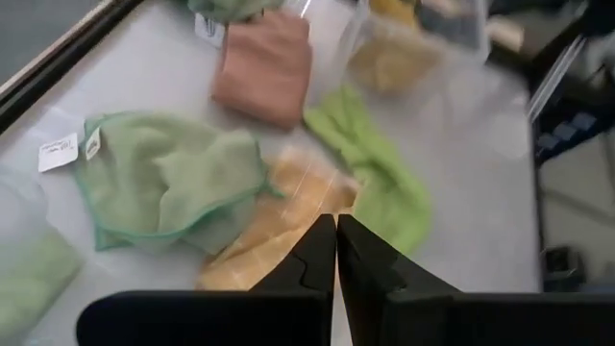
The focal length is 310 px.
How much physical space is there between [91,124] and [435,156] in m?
0.49

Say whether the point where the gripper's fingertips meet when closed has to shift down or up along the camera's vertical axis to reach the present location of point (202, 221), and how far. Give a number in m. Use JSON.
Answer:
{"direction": "down", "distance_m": 0.027}

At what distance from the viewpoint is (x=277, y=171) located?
0.39 metres

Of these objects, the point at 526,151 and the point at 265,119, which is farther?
the point at 526,151

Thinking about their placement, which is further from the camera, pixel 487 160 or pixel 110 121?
pixel 487 160

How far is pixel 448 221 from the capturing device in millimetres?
461

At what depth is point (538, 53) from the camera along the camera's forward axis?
2.108 feet

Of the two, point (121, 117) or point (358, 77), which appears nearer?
point (121, 117)

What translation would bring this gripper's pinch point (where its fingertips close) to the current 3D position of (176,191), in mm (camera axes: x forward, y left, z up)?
(187, 138, 4)

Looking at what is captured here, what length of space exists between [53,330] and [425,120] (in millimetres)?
567

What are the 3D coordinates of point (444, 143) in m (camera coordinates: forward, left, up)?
(0.529, -0.230, 0.055)

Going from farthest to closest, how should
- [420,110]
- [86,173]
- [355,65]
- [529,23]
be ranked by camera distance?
[529,23] → [420,110] → [355,65] → [86,173]

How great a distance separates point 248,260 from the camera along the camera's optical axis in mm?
323

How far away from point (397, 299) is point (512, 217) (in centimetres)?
54.0

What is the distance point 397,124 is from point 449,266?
0.24m

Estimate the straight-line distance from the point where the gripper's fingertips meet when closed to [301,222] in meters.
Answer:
0.27

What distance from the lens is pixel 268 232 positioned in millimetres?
363

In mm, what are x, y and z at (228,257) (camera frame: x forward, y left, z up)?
(327, 86, -86)

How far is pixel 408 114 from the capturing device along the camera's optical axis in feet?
1.76

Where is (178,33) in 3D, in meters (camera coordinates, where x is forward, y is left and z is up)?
(0.487, 0.207, 0.225)

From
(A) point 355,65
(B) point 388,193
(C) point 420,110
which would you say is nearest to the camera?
(B) point 388,193

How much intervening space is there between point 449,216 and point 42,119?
56.0 cm

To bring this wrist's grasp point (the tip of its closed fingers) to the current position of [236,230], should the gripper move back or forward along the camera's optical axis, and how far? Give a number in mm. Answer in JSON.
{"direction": "forward", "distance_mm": 229}

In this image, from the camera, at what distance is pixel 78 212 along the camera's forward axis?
1.136ft

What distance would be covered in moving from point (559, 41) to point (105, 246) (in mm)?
831

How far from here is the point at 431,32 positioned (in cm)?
45.7

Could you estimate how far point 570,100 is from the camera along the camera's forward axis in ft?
2.22
